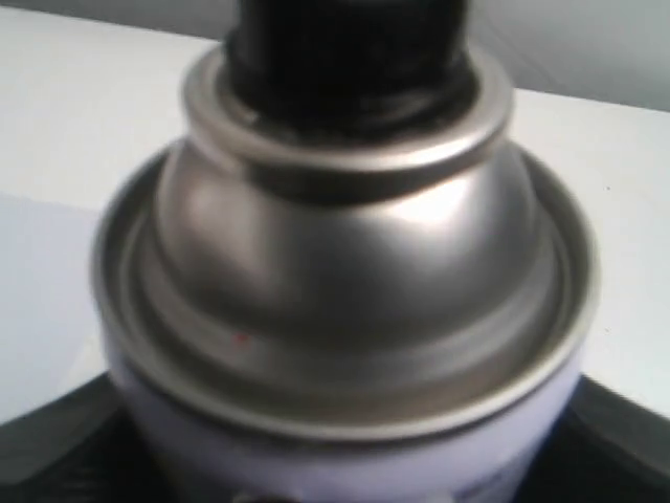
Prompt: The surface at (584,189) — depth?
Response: about 35.2 centimetres

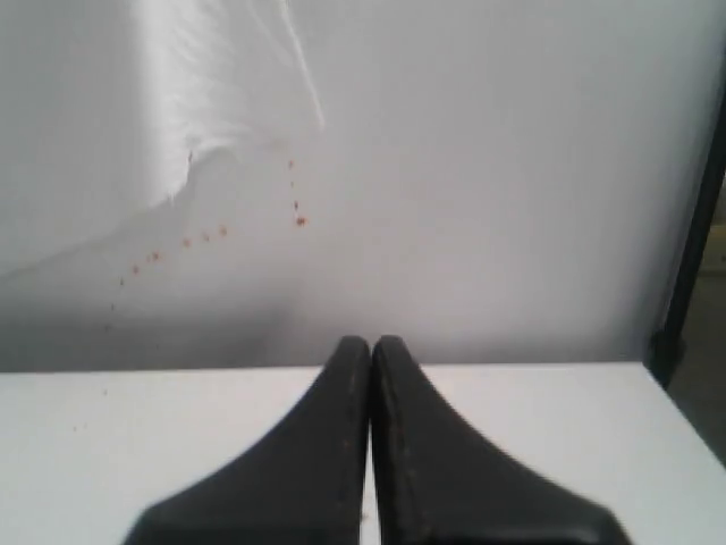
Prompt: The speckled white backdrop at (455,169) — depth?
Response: about 57.5 centimetres

